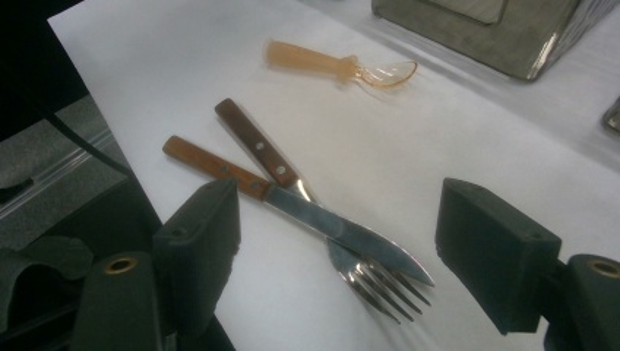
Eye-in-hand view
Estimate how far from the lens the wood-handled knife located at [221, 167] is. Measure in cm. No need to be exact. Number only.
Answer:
22
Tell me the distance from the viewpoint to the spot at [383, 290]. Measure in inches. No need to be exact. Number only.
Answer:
7
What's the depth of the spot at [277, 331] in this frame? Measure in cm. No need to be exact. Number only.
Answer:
17
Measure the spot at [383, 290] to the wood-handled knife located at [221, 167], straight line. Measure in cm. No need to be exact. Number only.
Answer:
13
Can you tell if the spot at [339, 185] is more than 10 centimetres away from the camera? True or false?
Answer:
True
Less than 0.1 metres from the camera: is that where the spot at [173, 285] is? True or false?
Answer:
True
